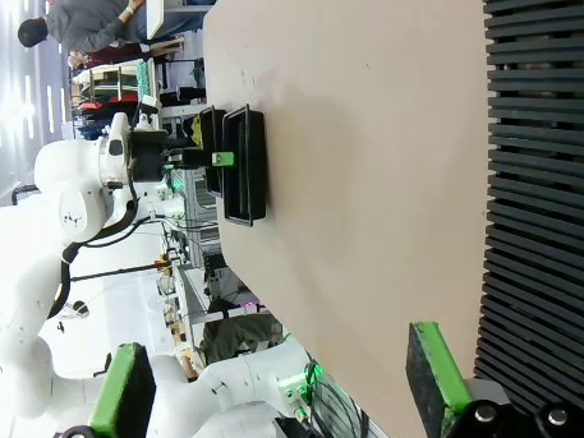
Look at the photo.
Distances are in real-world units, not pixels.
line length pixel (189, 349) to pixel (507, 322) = 263.0 centimeters
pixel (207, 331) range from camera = 287.9 centimeters
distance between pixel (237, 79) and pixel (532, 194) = 66.2 centimeters
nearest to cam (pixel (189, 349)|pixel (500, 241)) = pixel (500, 241)
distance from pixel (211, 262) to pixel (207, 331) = 45.9 centimeters
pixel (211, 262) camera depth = 281.6 centimeters
